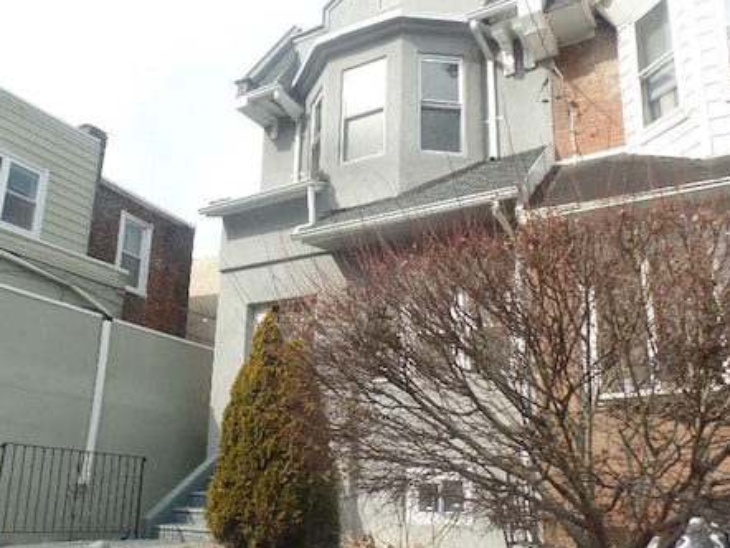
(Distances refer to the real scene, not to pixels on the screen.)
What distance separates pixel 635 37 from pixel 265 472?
314 inches

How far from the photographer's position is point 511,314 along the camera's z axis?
13.2 ft

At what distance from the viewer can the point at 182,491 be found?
33.8 ft

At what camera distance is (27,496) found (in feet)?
30.5

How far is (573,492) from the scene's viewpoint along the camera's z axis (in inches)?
148

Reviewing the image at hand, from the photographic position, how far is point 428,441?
4345mm

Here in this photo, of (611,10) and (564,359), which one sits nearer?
(564,359)

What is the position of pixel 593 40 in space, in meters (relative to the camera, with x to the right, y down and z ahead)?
(3.34, -3.43, 11.31)

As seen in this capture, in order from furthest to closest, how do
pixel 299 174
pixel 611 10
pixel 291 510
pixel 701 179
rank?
pixel 299 174
pixel 611 10
pixel 701 179
pixel 291 510

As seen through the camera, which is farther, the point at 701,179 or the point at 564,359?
the point at 701,179

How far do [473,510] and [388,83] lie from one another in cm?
862

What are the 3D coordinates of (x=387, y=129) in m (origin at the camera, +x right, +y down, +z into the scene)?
(0.33, -2.23, 11.58)

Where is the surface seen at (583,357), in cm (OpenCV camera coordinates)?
(118, 45, 414)

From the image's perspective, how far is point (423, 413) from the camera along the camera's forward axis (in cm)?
439

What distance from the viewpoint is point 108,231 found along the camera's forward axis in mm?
16073

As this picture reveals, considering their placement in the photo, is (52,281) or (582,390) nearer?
(582,390)

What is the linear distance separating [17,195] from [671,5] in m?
11.6

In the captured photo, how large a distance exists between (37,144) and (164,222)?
367 centimetres

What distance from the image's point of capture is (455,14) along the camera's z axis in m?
12.1

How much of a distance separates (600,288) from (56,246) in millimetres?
12444

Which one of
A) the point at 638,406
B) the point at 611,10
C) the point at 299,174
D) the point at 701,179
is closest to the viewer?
the point at 638,406

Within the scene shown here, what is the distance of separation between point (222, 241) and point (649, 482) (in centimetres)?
923

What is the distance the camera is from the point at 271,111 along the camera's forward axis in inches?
529
